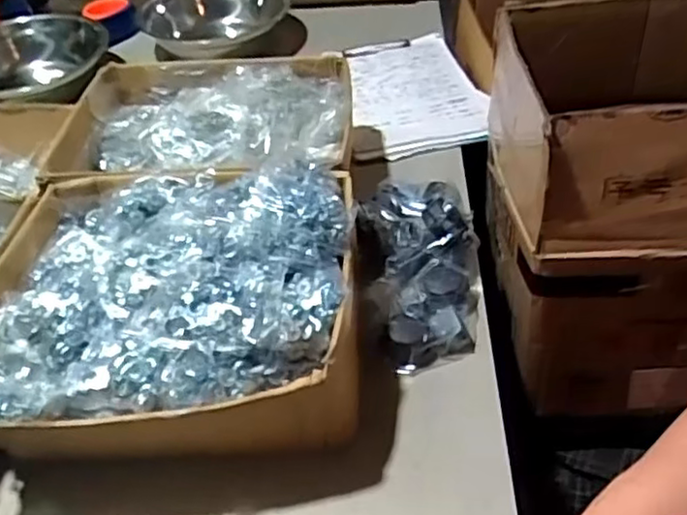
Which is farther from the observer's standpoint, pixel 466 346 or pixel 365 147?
pixel 365 147

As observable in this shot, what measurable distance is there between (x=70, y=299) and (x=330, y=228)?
0.736 feet

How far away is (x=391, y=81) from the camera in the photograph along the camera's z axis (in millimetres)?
1078

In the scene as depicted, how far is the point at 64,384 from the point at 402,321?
301 millimetres

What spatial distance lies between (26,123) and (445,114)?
0.576 meters

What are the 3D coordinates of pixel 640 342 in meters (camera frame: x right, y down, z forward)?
(0.328, 0.094, 0.738)

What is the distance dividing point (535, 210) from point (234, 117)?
0.378 meters

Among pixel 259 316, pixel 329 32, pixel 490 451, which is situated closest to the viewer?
pixel 259 316

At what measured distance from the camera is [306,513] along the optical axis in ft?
1.838

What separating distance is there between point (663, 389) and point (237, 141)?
0.571 meters

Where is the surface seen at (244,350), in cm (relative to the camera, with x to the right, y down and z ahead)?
(-7.5, 7.1, 52.1)

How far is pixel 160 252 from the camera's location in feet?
1.922

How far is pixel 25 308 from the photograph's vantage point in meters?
0.568

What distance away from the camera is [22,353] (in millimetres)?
565

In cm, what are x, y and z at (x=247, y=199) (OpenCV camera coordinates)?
(-9.1, -5.5, 65.1)

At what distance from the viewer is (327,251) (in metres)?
0.595

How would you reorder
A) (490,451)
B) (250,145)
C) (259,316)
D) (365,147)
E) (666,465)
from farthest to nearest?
(365,147) → (250,145) → (490,451) → (259,316) → (666,465)

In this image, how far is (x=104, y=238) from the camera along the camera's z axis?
2.237ft

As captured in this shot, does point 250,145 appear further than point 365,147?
No

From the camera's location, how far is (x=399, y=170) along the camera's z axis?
946mm

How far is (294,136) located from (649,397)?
0.512 metres

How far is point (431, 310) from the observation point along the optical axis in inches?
26.53

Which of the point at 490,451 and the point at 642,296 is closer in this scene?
the point at 490,451
